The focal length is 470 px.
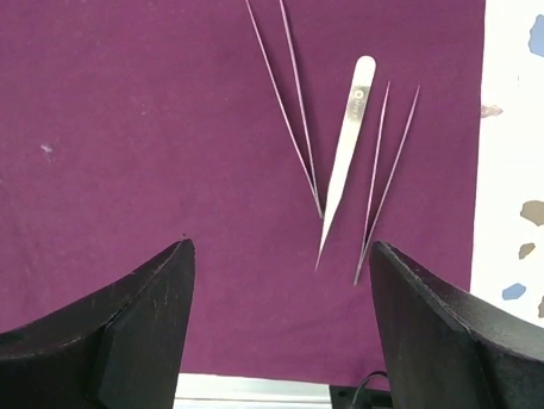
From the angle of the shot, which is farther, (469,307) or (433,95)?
(433,95)

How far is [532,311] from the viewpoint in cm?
29.9

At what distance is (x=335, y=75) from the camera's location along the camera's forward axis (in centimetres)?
25.1

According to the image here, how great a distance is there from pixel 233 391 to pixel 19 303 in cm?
18.5

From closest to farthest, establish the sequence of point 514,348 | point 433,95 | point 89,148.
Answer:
point 514,348 < point 433,95 < point 89,148

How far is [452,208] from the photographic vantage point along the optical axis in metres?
0.274

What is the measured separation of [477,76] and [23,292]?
356mm

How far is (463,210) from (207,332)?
0.664 ft

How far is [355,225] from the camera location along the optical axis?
0.953ft

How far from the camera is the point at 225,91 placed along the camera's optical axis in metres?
0.266

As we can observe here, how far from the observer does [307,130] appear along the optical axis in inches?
10.50

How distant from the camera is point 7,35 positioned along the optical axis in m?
0.275

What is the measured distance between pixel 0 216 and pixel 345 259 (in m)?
0.247

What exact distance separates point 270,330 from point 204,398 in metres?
0.102

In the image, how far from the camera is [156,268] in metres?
0.117

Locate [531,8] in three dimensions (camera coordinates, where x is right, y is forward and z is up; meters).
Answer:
(0.127, 0.221, 0.095)

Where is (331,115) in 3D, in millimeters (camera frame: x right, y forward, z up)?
(34, 261, 50)

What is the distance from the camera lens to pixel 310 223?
29.5cm

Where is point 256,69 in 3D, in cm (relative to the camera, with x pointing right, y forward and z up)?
(-0.8, 25.7, 7.4)

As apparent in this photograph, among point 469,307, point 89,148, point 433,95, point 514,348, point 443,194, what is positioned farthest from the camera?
point 89,148

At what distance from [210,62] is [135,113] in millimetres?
58

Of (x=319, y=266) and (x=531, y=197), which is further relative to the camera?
(x=319, y=266)

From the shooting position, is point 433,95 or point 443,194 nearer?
point 433,95
